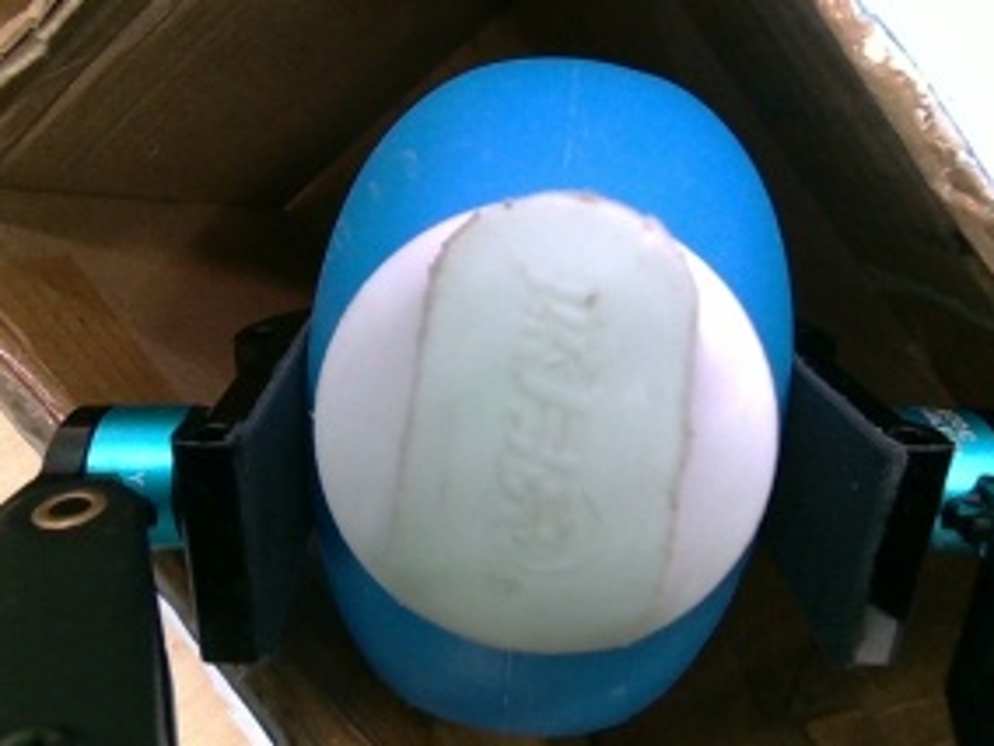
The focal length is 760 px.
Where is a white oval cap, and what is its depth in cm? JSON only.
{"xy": [547, 404], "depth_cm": 6.7}
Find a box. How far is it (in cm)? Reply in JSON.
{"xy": [96, 106], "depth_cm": 9.7}
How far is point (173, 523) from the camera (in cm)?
7.6
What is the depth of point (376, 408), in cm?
7.0
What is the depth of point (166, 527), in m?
0.076
